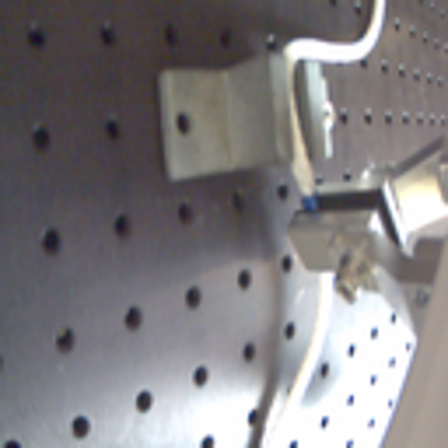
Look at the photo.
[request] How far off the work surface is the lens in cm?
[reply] 11.9 centimeters
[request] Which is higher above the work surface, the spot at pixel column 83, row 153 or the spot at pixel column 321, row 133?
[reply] the spot at pixel column 321, row 133
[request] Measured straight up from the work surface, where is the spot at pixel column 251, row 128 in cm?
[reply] 1.7 centimeters
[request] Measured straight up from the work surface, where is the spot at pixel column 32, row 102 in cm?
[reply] 0.0 centimeters
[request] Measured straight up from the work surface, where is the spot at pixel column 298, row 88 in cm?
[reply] 2.4 centimeters
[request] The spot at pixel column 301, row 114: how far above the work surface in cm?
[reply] 2.5 centimeters
